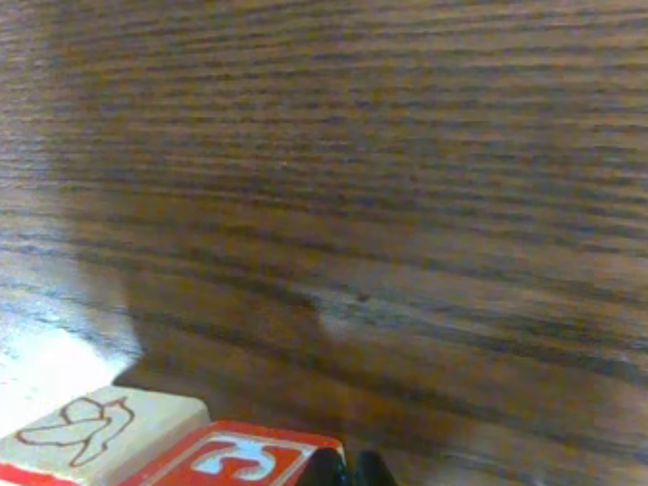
Prompt: Tell me if the spot at (618, 321) is beyond 3 cm from the camera. Reply YES or NO.
Response: YES.

Prompt: What's the range from the camera to the spot at (548, 446)? A rough figure will do.
Response: About 9 cm.

Prompt: What's the range from the camera to the spot at (60, 381)? A rough figure will do.
Response: About 15 cm.

Prompt: How far from the camera would you say the spot at (197, 52) is? A rough figure will do.
Response: About 11 cm.

Prompt: Find the depth of the spot at (597, 339). A rough figure will do.
Response: About 8 cm.

Prompt: The spot at (464, 87) to the spot at (548, 446), how far? A rough figure will do.
Response: About 5 cm.

